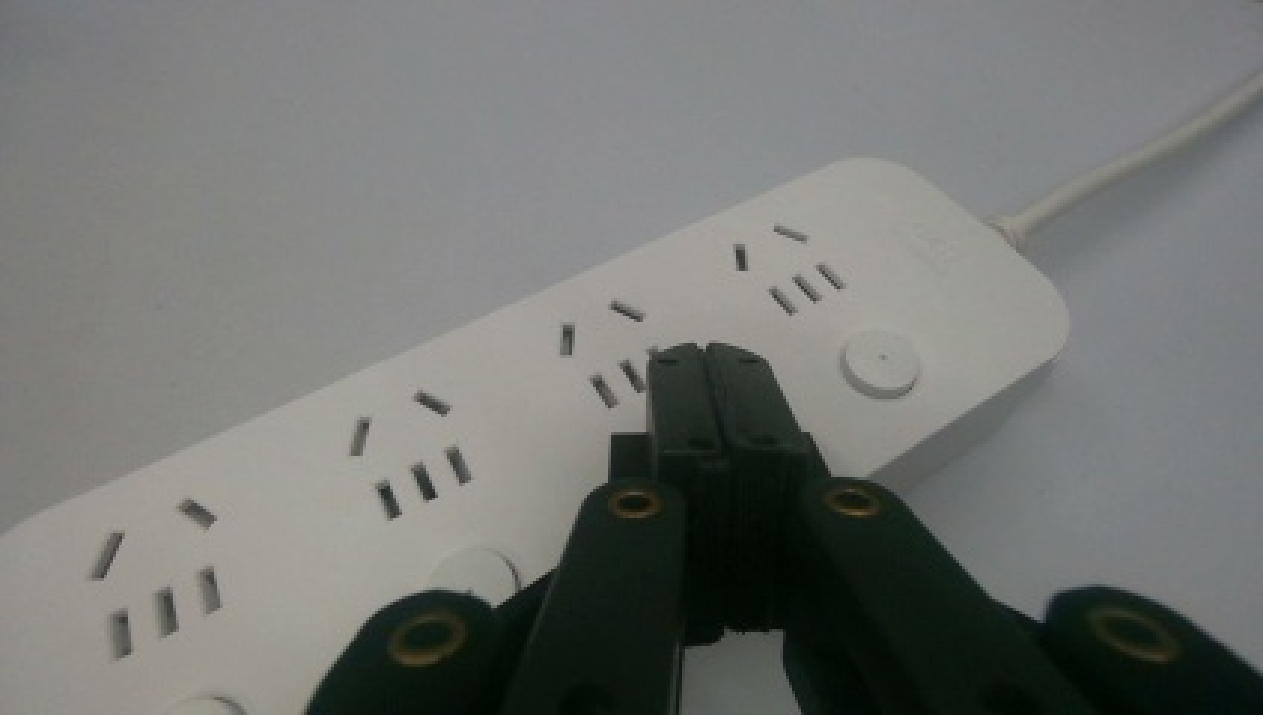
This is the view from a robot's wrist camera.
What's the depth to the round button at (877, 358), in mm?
123
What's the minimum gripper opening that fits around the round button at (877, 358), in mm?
15
